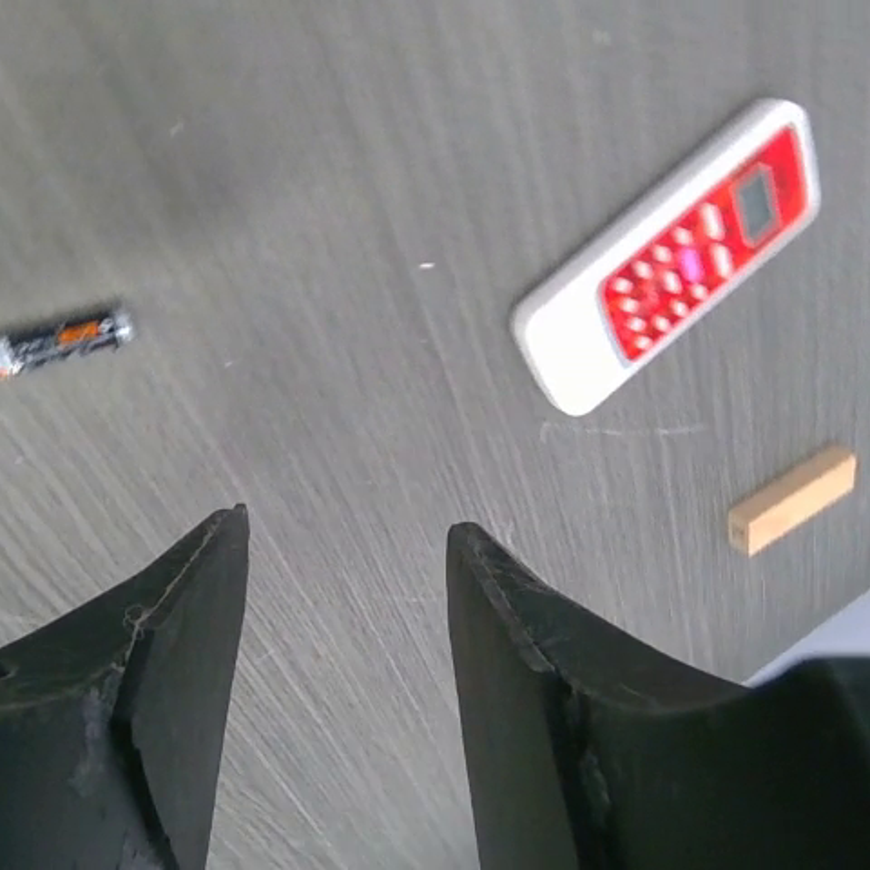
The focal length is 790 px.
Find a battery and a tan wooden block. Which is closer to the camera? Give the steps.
Battery: at (96, 330), depth ≈ 22.1 cm
Tan wooden block: at (816, 481), depth ≈ 40.5 cm
Compare the depths: 22.1 < 40.5
Closer: battery
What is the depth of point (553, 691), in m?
0.066
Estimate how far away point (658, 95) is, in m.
0.269
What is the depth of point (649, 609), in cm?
41.7
